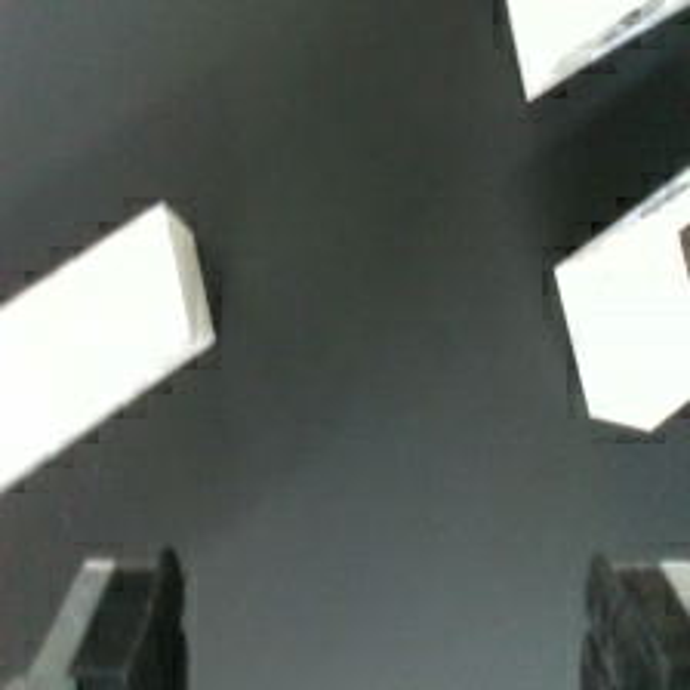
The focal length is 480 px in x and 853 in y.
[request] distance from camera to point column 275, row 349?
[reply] approx. 15.9 centimetres
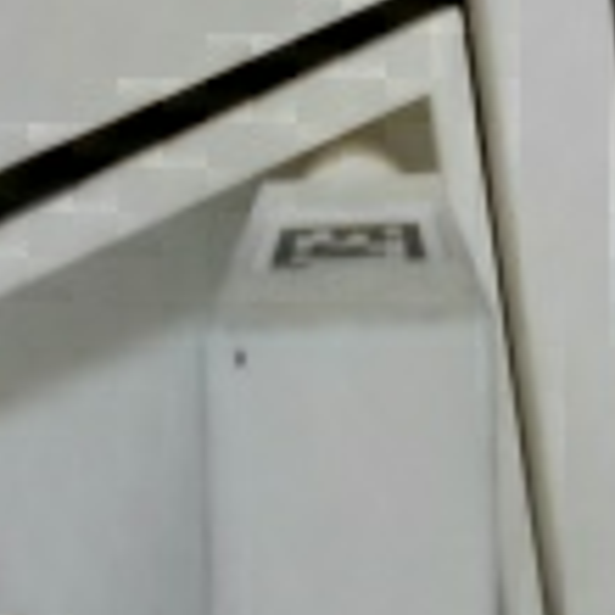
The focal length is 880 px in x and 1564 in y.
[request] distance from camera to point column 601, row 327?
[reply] approx. 14.8 centimetres
